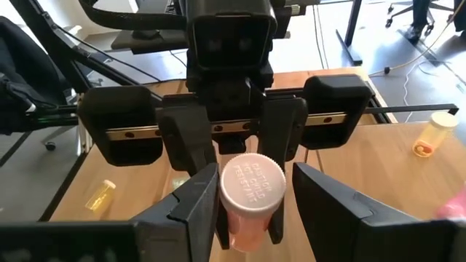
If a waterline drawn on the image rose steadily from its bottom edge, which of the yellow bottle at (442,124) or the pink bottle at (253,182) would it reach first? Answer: The pink bottle
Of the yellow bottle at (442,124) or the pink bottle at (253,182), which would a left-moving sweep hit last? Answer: The pink bottle
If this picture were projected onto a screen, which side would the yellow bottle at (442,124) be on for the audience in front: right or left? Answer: Right
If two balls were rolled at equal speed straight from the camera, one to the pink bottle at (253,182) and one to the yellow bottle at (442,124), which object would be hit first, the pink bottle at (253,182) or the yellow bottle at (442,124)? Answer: The pink bottle
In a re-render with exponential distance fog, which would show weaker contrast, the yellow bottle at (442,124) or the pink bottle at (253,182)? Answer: The yellow bottle
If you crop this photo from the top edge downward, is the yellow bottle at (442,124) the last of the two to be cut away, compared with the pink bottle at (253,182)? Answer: No
